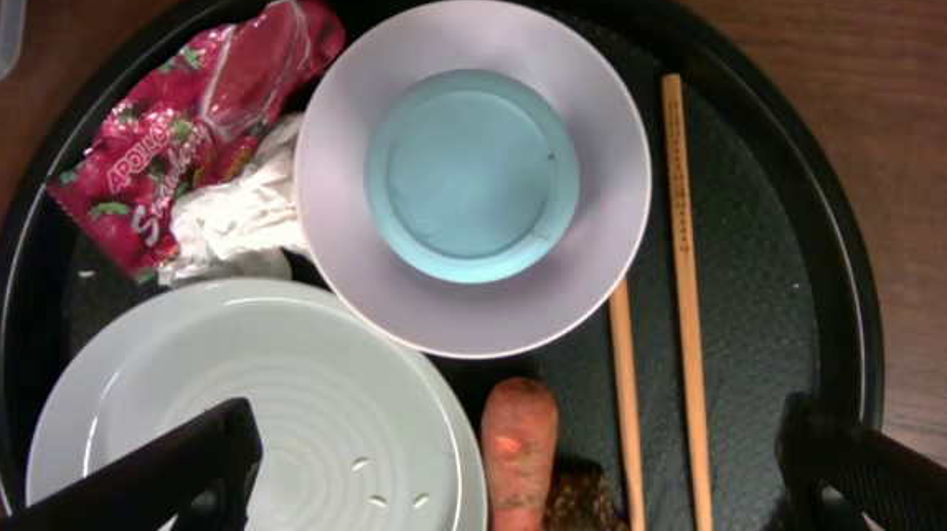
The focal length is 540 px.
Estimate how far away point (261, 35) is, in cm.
20.6
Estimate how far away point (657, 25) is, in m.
0.211
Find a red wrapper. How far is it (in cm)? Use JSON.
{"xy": [179, 137], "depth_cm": 21.1}
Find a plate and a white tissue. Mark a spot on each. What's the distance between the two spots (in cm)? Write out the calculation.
Plate: at (373, 457), depth: about 22.7 cm
White tissue: at (233, 226), depth: about 19.8 cm
Offset across the image: about 10.7 cm
Depth offset = 22.7 - 19.8 = 2.9 cm
Distance = sqrt(offset across the image^2 + depth offset^2) = sqrt(10.7^2 + 2.9^2) = 11.1 cm
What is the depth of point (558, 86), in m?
0.181
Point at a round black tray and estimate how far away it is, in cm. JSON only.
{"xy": [791, 322], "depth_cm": 23.2}
